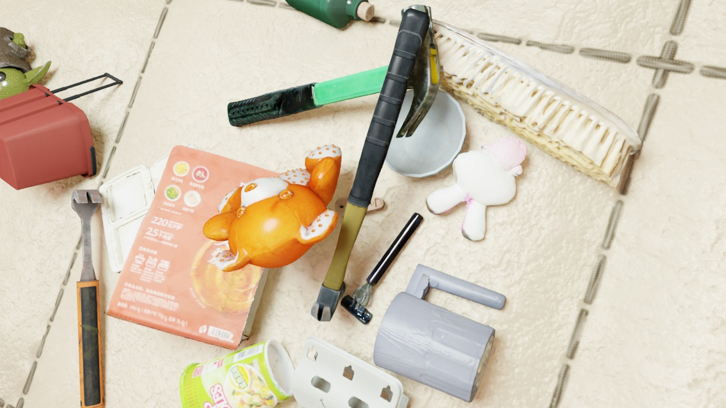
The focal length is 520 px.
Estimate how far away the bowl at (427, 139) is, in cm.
60.7
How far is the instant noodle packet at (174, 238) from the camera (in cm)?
64.3
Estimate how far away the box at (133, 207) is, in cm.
73.6
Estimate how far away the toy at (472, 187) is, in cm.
56.8
